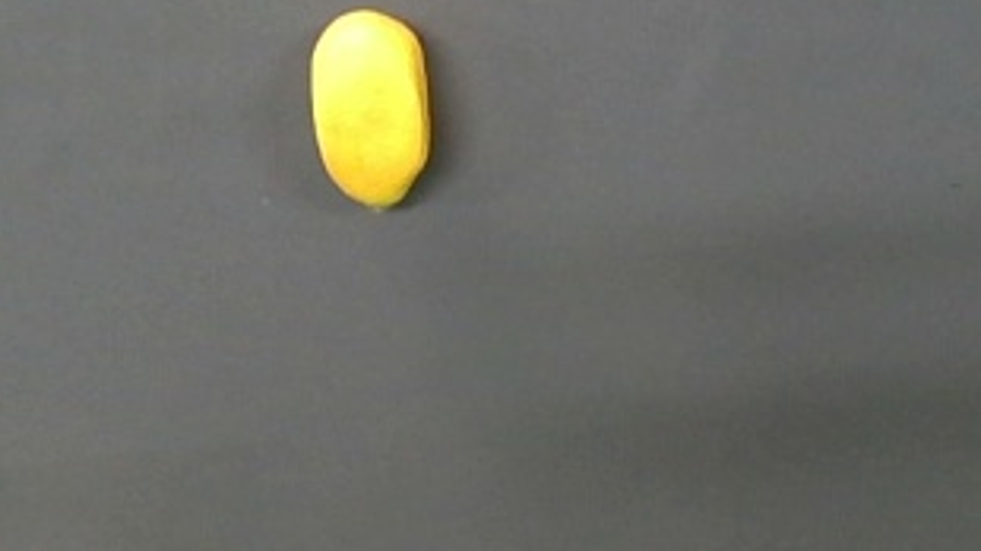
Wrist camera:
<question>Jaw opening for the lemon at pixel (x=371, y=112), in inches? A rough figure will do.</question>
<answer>2 inches</answer>
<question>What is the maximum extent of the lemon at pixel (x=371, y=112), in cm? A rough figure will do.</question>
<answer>9 centimetres</answer>
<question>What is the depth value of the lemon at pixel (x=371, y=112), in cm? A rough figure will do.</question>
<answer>53 centimetres</answer>
